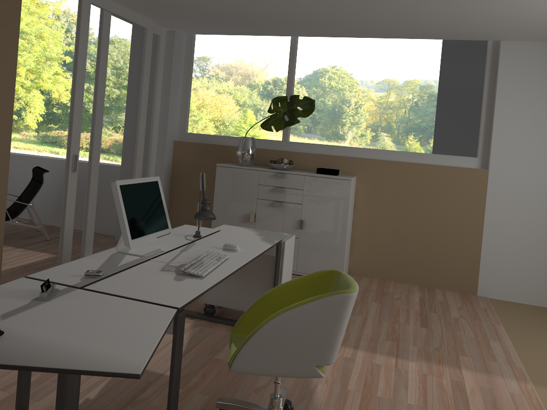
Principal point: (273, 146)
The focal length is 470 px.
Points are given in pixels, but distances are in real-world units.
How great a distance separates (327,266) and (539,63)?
2962 mm

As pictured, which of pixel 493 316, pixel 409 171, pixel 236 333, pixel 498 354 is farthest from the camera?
pixel 409 171

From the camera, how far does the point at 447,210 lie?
4.93 meters

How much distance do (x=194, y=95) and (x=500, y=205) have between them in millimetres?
3697

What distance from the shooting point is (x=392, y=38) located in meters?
5.21

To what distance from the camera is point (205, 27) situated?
5350 millimetres

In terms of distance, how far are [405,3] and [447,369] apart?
9.03 feet

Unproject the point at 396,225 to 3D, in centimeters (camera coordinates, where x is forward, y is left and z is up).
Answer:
(508, -133, -85)

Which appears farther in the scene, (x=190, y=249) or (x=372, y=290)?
(x=372, y=290)

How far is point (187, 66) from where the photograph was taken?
5908mm

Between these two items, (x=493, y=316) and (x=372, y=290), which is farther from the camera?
(x=372, y=290)

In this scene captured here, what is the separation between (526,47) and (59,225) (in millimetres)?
6034

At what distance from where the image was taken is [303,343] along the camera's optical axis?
2.00m

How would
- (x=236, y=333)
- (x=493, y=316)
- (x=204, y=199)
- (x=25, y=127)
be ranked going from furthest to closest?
(x=25, y=127) → (x=493, y=316) → (x=204, y=199) → (x=236, y=333)

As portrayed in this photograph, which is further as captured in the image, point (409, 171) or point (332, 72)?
point (332, 72)

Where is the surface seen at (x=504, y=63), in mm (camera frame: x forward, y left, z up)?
(4788, -2353, 852)

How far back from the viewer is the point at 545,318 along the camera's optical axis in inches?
170

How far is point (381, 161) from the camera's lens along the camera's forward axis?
202 inches

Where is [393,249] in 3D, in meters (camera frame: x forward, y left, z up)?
(5.09, -1.30, -1.11)

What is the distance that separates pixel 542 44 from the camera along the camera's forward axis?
4691 millimetres

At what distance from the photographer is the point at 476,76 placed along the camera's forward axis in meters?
4.97

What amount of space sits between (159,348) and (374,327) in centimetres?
169

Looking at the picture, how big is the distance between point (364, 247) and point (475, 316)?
4.33ft
